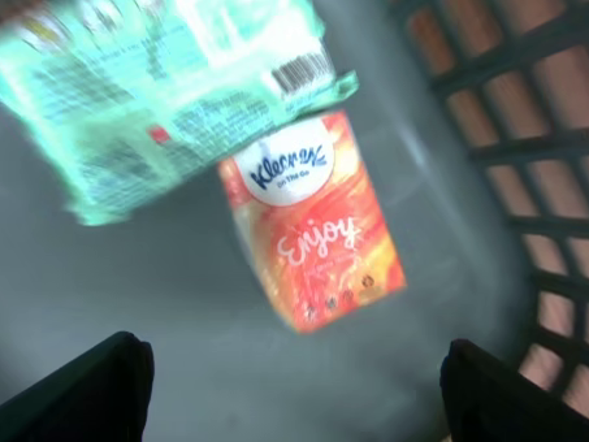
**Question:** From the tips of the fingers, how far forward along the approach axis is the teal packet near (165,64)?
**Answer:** 8.8 cm

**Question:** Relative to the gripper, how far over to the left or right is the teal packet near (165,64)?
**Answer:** left by 4.5 cm

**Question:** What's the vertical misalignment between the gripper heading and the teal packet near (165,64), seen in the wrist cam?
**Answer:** up by 5.2 cm

